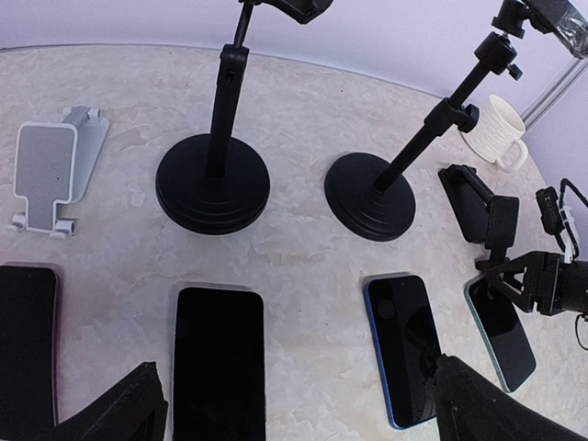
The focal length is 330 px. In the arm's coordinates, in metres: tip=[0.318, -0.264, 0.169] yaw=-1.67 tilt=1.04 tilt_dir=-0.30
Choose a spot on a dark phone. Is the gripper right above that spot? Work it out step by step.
Dark phone: at (219, 374)
Where the gripper would land: (235, 392)
Gap right in the picture ≈ -0.012 m
Gap up in the picture ≈ 0.013 m
Picture right, in the arm's axes = (cos(yaw), sin(yaw)) = (cos(-1.67), sin(-1.67)) = (-0.099, -0.995)
Picture up, in the arm's axes = (-sin(yaw), cos(yaw)) = (0.995, -0.099)
Move = gap right × picture right + gap up × picture up = -0.012 × (-0.099, -0.995) + 0.013 × (0.995, -0.099) = (0.014, 0.011) m
Target = tip + move = (0.318, -0.264) + (0.014, 0.011) = (0.332, -0.253) m
Distance to move = √(0.014² + 0.011²) = 0.018 m
Lined up (within 0.02 m)? 0.018 < 0.02, so yes
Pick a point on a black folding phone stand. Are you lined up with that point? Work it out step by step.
Black folding phone stand: at (213, 178)
Where the gripper would land: (235, 392)
Gap right in the picture ≈ -0.032 m
Gap up in the picture ≈ 0.183 m
Picture right, in the arm's axes = (cos(yaw), sin(yaw)) = (cos(-1.67), sin(-1.67)) = (-0.099, -0.995)
Picture up, in the arm's axes = (-sin(yaw), cos(yaw)) = (0.995, -0.099)
Move = gap right × picture right + gap up × picture up = -0.032 × (-0.099, -0.995) + 0.183 × (0.995, -0.099) = (0.185, 0.014) m
Target = tip + move = (0.318, -0.264) + (0.185, 0.014) = (0.503, -0.250) m
Distance to move = √(0.185² + 0.014²) = 0.186 m
Lined up (within 0.02 m)? 0.186 ≥ 0.02, so no
